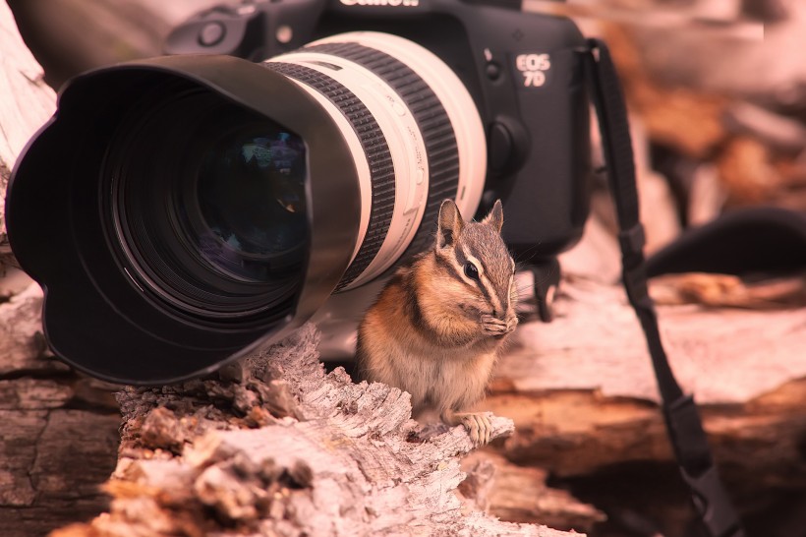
[request] What's the distance from my viewpoint to the lens front element? [centimetres] A rough figure will do.
[reply] Roughly 43 centimeters
[request] Report the depth value at the lens hood. [centimetres] A rough figure will do.
[reply] Roughly 42 centimeters
[request] would the lens hood be more than 6 centimeters across
[reply] Yes
[request] Tell me if the lens front element is wider than 10 centimeters.
[reply] No
[request] Give me the direct distance from the lens front element @ (207, 205) to the lens hood @ (88, 247). [centimetres] A rough figure will do.
[reply] Roughly 4 centimeters
